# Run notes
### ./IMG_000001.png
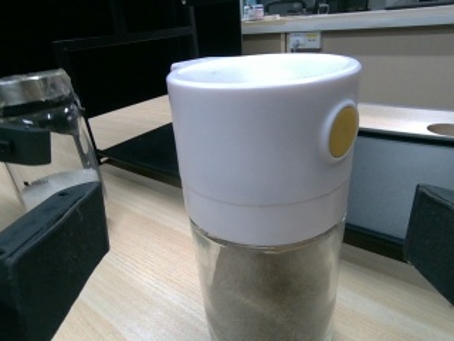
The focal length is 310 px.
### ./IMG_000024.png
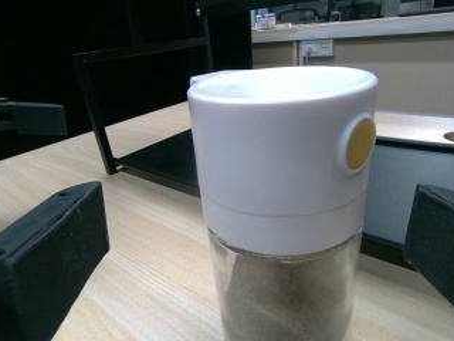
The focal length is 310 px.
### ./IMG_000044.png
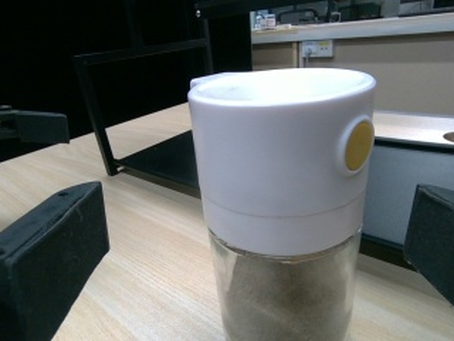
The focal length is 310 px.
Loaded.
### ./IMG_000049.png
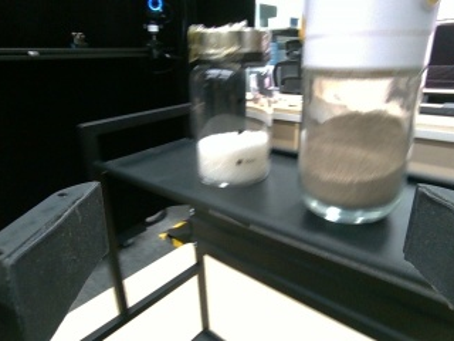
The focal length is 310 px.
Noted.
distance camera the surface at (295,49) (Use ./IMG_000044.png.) Its depth is about 165.6cm.
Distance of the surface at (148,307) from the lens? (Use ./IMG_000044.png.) Roughly 19.7cm.
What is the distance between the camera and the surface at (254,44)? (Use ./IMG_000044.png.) I'd say 179.5cm.
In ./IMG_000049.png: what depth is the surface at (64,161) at That's 123.6cm.
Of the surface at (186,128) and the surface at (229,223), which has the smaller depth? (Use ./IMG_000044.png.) The surface at (229,223) is in front.
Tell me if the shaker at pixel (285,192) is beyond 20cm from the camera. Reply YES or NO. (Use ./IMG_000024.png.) NO
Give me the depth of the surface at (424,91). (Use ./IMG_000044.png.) Approximately 143.7cm.
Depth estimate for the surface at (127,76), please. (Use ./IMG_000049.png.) It's roughly 137.8cm from the lens.
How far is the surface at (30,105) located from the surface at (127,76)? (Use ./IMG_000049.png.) Roughly 42.2cm in a straight line.
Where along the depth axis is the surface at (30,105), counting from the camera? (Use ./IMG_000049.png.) Around 111.0cm.
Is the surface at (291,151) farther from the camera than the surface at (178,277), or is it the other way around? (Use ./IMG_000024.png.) That would be the surface at (178,277).
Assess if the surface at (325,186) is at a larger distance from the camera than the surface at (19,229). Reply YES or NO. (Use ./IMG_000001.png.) YES
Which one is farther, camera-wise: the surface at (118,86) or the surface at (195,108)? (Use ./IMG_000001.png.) Farther: the surface at (118,86)
